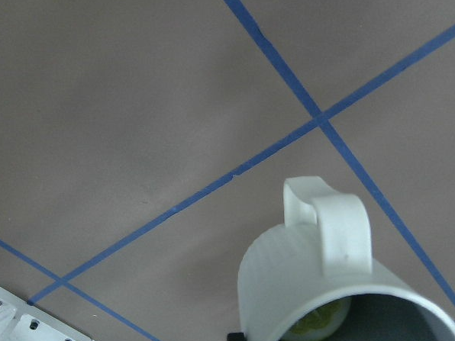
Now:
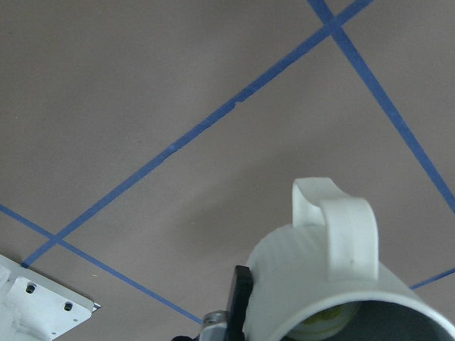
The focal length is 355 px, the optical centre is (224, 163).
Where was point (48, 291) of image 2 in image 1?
[50, 327]
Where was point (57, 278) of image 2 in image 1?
[59, 315]
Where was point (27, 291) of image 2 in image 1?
[31, 327]
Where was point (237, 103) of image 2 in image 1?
[234, 176]
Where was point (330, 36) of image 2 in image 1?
[318, 128]
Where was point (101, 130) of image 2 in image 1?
[111, 192]
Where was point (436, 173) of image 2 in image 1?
[415, 243]
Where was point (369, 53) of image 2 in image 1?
[352, 142]
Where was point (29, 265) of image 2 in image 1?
[34, 303]
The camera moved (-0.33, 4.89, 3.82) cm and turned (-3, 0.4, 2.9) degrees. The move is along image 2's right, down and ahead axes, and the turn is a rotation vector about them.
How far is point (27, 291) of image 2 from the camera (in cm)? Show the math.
Match in image 1: (31, 327)
Lens distortion: small
With the camera's turn undone = (31, 327) rotated by (3, -0.4, -2.9) degrees = (40, 315)
Parallax in y = 315 − 291 = 24 px
Pixels from centre = 315 − 163 = 152 px
Depth = (focal length × move down − pixels from centre × move ahead) ÷ parallax = (355 × 4.89 − 152 × 3.82) ÷ 24 = (1735.95 − 580.64) ÷ 24 = 1155.31 ÷ 24 = 48.1 cm
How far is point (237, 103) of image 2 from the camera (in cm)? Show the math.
Match in image 1: (234, 176)
Lens distortion: small
With the camera's turn undone = (234, 176) rotated by (3, -0.4, -2.9) degrees = (232, 157)
Parallax in y = 157 − 103 = 54 px
Pixels from centre = 157 − 163 = -6 px
Depth = (focal length × move down − pixels from centre × move ahead) ÷ parallax = (355 × 4.89 − (-6) × 3.82) ÷ 54 = (1735.95 − (-22.92)) ÷ 54 = 1758.87 ÷ 54 = 32.6 cm
